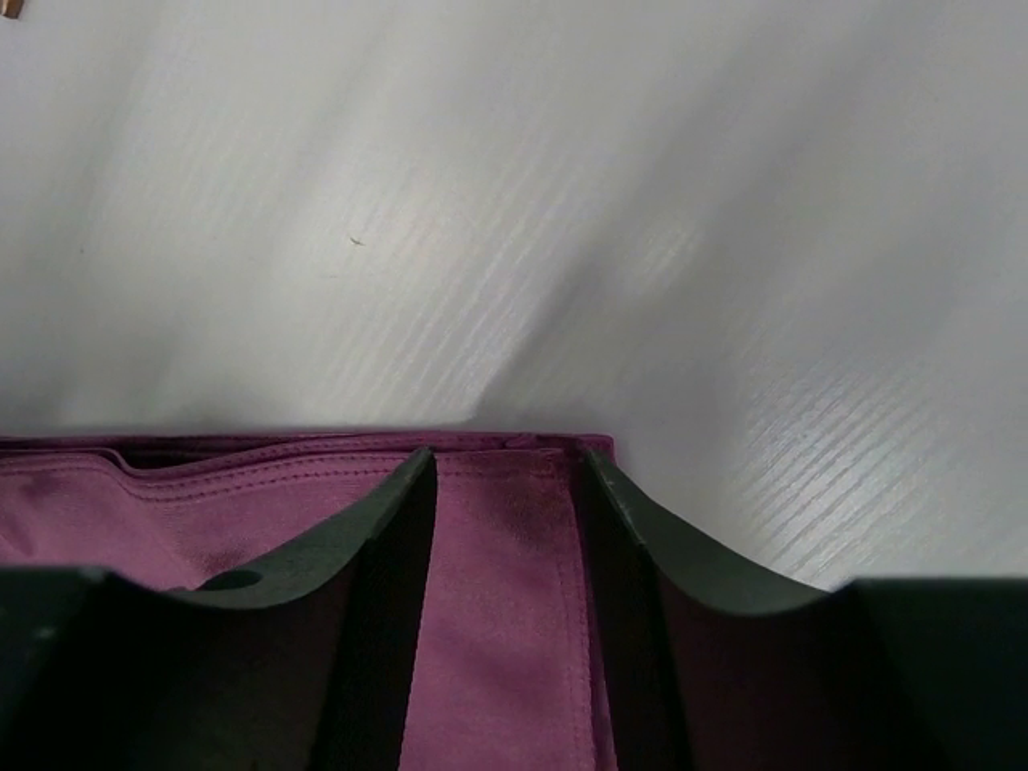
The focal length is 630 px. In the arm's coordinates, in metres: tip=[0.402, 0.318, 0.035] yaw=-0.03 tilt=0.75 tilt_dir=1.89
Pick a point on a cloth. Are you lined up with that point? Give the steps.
Cloth: at (169, 513)
Spot straight below the gripper: (519, 447)
Error right in the image ≈ -0.118 m
Error up in the image ≈ -0.034 m
Image right, in the arm's axes = (cos(yaw), sin(yaw)) = (cos(-0.03), sin(-0.03)) = (1.000, -0.030)
Image up, in the arm's axes = (-sin(yaw), cos(yaw)) = (0.030, 1.000)
Move = error right × image right + error up × image up = -0.118 × (1.000, -0.030) + (-0.034) × (0.030, 1.000) = (-0.119, -0.030) m
Goal = tip + move = (0.402, 0.318) + (-0.119, -0.030) = (0.283, 0.288) m
Length of the move = √((-0.119)² + (-0.030)²) = 0.123 m
Lined up (within 0.02 m)? 0.123 ≥ 0.02, so no
